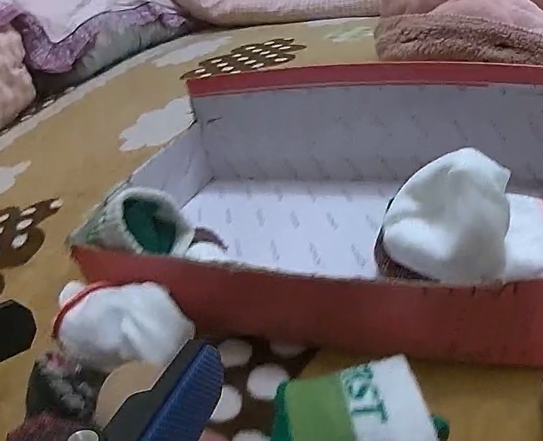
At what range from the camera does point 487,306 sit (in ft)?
0.529

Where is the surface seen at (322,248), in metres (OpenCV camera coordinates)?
(0.031, 0.017, 0.280)

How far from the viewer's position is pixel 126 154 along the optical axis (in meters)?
0.540

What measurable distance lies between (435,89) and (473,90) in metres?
0.025

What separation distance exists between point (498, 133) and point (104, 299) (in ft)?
0.858

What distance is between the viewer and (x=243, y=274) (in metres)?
0.202

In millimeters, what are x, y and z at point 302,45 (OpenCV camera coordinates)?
(47, -320, 812)

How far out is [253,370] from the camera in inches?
8.56

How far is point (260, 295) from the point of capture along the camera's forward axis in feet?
0.679

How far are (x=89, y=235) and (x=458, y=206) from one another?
0.726 ft

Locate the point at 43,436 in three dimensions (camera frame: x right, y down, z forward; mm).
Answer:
(-105, 90, 169)

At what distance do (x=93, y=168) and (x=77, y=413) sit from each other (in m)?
0.381

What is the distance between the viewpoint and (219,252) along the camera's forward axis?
265mm

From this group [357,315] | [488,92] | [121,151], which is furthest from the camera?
[121,151]

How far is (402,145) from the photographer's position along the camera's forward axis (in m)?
0.317

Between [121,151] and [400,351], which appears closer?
[400,351]

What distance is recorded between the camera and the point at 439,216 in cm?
17.8

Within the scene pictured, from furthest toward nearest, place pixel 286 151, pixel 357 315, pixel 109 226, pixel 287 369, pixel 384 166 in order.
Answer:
1. pixel 286 151
2. pixel 384 166
3. pixel 109 226
4. pixel 287 369
5. pixel 357 315

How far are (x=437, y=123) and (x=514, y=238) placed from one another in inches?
5.37

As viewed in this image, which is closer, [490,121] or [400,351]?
[400,351]

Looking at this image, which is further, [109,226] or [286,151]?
[286,151]

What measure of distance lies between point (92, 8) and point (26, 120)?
0.323 metres

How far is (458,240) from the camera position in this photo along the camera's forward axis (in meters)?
0.163
